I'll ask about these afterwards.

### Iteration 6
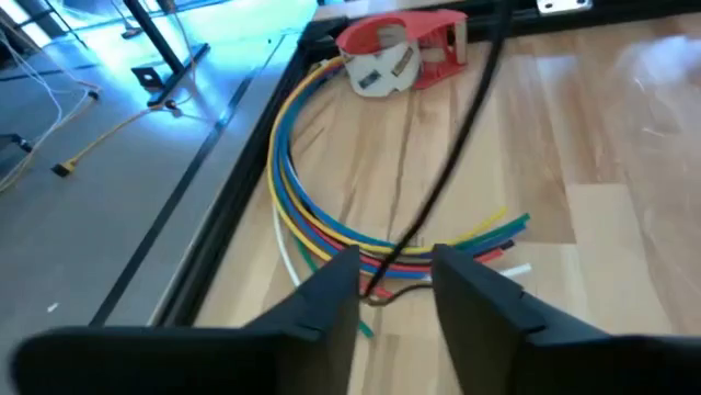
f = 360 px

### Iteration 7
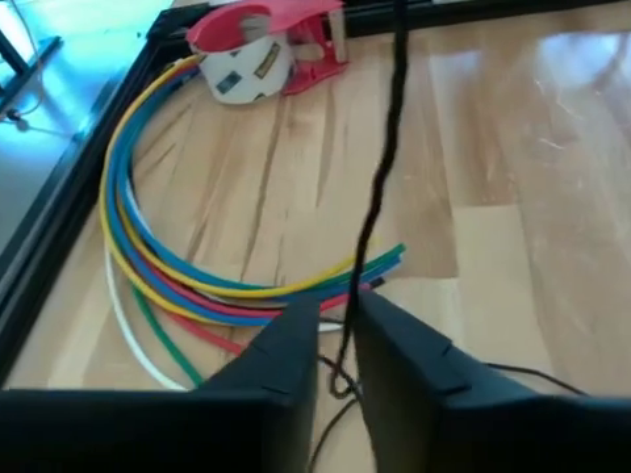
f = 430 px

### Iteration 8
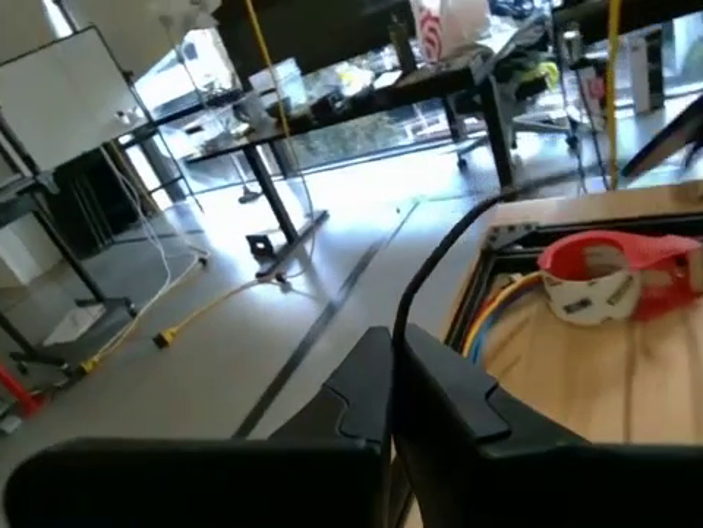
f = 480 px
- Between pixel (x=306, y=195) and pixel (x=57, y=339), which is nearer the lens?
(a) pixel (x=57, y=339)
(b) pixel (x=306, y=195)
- (a) pixel (x=57, y=339)
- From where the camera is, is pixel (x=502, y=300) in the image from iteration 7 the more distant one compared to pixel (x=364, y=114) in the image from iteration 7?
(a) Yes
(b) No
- (b) No
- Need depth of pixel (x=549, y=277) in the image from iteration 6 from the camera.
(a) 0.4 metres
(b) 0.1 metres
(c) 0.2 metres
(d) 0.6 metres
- (c) 0.2 metres
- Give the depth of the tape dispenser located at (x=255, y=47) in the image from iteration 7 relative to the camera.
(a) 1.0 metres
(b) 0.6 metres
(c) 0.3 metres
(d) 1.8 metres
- (c) 0.3 metres
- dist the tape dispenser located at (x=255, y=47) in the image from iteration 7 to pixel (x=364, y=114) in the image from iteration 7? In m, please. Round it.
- 0.1 metres
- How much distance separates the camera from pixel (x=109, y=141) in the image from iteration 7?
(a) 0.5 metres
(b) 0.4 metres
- (b) 0.4 metres
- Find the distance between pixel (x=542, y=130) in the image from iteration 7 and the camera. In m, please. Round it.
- 0.3 metres
